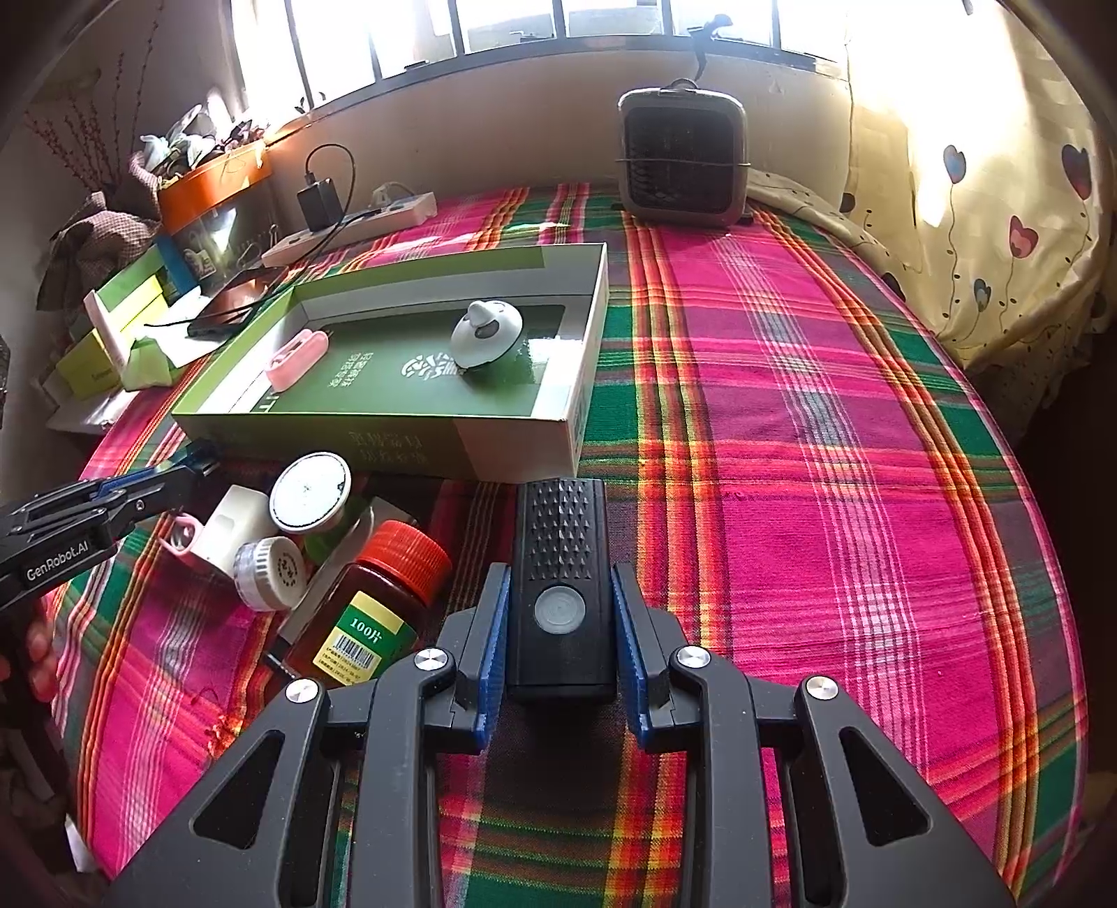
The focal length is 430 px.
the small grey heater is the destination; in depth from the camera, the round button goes farther
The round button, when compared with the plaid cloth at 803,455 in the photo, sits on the left.
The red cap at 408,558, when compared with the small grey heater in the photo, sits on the left.
